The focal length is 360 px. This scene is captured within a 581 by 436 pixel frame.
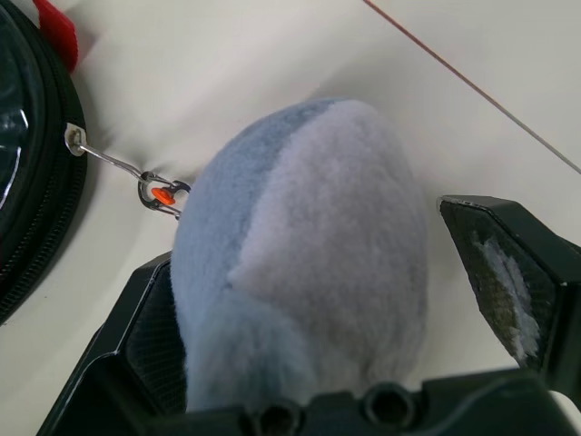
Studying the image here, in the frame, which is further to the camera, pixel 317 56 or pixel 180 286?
pixel 317 56

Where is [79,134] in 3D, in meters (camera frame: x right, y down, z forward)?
(-0.072, -0.029, 0.125)

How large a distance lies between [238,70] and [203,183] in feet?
0.282

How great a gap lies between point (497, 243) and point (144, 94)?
129mm

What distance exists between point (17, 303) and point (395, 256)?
0.401 ft

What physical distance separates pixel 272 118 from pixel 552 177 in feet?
0.419

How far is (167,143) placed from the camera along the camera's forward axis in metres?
0.132

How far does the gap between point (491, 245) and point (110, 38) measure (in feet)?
0.507

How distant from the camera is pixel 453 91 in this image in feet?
0.487

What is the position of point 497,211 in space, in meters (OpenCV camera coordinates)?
(0.044, -0.001, 0.074)

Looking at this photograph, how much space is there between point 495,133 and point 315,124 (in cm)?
11.0

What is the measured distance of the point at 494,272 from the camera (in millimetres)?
74

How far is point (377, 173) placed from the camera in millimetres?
70

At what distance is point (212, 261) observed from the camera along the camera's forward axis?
0.062 m

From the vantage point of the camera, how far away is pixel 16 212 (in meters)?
0.113

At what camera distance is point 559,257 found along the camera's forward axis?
0.061m

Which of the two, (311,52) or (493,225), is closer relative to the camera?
(493,225)

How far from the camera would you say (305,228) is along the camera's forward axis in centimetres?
5.9

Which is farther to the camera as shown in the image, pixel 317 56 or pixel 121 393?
pixel 317 56

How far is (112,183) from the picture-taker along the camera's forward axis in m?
0.128

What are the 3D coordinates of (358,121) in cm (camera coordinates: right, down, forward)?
(1.5, -2.0, 7.5)
